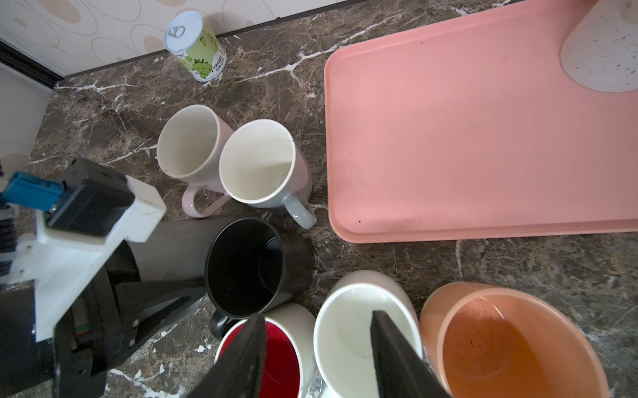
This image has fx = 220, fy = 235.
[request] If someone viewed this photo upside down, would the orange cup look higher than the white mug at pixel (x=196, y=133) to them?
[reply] yes
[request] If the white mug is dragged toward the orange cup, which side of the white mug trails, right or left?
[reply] left
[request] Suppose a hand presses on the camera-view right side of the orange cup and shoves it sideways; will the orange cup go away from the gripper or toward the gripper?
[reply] toward the gripper
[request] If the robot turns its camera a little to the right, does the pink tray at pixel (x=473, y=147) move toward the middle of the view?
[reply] yes
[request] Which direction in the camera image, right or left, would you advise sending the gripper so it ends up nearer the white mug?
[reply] left
